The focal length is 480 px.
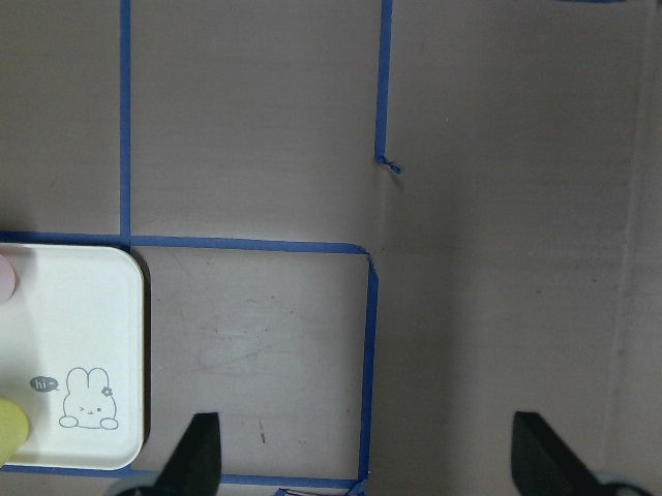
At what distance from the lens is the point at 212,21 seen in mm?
441

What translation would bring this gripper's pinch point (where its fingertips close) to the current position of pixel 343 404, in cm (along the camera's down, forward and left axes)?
(9.6, 31.7, 0.2)

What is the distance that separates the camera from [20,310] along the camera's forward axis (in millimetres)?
469

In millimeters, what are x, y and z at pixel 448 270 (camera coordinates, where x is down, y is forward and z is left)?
(19, 462, -111)

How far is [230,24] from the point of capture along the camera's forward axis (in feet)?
1.448

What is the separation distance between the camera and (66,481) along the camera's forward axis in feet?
1.598

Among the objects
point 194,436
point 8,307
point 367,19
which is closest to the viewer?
point 194,436

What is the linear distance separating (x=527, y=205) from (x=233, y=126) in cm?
28.7

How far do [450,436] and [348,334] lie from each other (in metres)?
0.146

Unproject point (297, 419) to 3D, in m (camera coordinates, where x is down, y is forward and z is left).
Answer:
(0.169, 0.479, 0.036)

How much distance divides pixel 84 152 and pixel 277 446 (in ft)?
1.126

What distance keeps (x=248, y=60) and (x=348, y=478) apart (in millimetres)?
420

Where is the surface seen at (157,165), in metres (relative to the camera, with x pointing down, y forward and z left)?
(-0.080, 0.455, 0.167)

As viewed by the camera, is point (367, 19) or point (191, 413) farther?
point (191, 413)

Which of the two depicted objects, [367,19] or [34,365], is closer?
[367,19]

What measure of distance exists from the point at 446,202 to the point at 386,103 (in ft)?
0.354

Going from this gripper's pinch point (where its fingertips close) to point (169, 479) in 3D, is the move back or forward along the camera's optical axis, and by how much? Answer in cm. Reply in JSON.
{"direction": "back", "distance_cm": 5.0}

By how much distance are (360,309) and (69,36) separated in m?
0.374

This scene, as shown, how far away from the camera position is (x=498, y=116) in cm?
44.7

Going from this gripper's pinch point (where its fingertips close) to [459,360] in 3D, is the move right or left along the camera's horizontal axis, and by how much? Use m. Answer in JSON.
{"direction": "right", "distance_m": 0.111}

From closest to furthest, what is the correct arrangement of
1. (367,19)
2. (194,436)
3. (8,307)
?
1. (194,436)
2. (367,19)
3. (8,307)

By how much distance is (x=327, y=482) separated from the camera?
48.5 centimetres

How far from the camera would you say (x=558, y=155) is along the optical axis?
450mm

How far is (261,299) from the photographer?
467 mm

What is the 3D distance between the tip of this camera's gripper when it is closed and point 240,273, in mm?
323

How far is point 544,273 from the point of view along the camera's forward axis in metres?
0.461
